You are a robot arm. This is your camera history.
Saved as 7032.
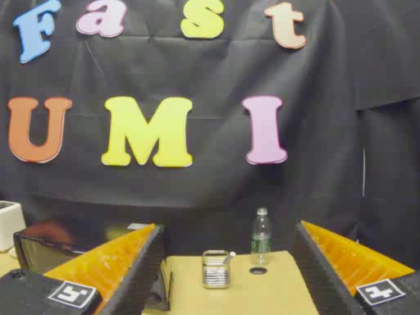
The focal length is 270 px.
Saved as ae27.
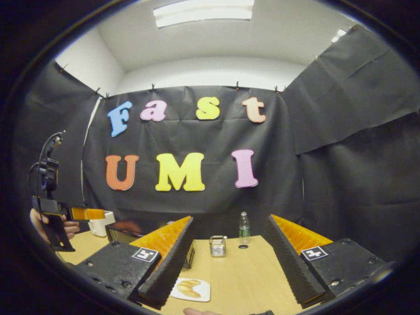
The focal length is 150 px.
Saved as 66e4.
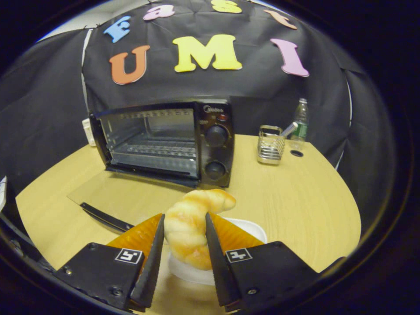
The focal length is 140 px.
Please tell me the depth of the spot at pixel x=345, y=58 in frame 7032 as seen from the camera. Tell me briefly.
Around 40.4 inches.
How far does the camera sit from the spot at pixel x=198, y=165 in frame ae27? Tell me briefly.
Depth: 41.8 inches.
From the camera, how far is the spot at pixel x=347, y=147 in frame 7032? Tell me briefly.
Roughly 38.5 inches from the viewpoint.
